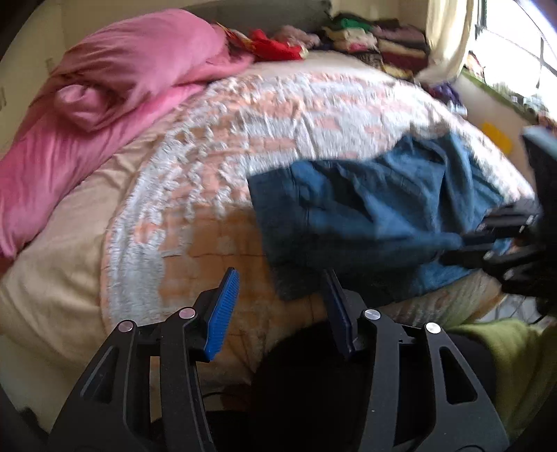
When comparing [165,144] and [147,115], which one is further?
[147,115]

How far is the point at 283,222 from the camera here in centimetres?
16.0

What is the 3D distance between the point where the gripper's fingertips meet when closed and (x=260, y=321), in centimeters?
6.7

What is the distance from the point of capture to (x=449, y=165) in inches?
9.69

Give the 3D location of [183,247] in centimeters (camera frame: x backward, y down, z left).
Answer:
(-19.9, 2.5, 9.4)

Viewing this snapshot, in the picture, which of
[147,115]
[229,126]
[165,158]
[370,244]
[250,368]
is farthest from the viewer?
[147,115]

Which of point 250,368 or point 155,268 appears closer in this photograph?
point 250,368

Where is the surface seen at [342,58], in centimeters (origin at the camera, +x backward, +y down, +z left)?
(-108.4, -109.9, -43.2)

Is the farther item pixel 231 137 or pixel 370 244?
pixel 231 137

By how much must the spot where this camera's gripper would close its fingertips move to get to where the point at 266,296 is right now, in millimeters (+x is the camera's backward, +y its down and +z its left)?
(-49, 30, 10)

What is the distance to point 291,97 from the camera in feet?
1.398

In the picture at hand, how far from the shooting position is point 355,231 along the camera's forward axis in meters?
0.142

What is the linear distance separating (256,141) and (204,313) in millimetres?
284

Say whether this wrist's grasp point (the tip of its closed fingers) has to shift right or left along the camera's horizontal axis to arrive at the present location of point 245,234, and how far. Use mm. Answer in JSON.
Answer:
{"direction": "left", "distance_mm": 31}

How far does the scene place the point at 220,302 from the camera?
86 millimetres

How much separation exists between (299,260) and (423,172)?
8.61 inches

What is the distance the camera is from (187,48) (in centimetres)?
31.7

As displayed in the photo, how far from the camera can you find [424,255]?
0.134m

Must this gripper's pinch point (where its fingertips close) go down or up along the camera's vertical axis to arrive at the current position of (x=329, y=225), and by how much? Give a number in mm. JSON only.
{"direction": "up", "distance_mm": 33}

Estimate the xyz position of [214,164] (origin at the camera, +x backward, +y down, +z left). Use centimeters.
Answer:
(-27.8, -7.9, 8.7)

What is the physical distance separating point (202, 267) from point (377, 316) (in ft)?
0.531

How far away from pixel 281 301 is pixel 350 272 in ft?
0.213

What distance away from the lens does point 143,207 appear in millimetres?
228

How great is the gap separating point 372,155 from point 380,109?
9.40 inches

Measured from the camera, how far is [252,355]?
0.163 meters

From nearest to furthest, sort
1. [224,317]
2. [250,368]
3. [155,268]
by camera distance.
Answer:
[224,317]
[250,368]
[155,268]

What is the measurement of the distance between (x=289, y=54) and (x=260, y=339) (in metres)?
1.180
